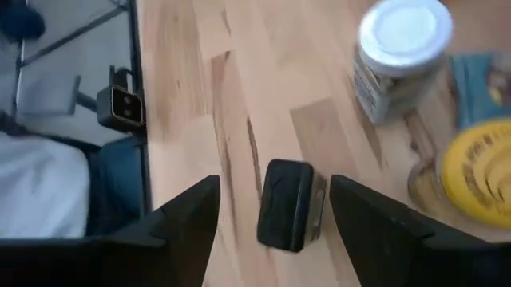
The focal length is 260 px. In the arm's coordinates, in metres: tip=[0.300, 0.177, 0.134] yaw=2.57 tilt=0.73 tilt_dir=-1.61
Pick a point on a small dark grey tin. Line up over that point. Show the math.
Small dark grey tin: pixel (288, 205)
Where the gripper would land: (312, 195)
Gap right in the image ≈ -0.014 m
Gap up in the image ≈ -0.006 m
Image right, in the arm's axes = (cos(yaw), sin(yaw)) = (cos(2.57), sin(2.57)) = (-0.841, 0.541)
Image up, in the arm's axes = (-sin(yaw), cos(yaw)) = (-0.541, -0.841)
Move = gap right × image right + gap up × image up = -0.014 × (-0.841, 0.541) + (-0.006) × (-0.541, -0.841) = (0.015, -0.003) m
Goal = tip + move = (0.300, 0.177) + (0.015, -0.003) = (0.315, 0.174) m
Length of the move = √(0.015² + (-0.003)²) = 0.015 m
Lined up already (within 0.02 m)? 0.015 < 0.02, so yes
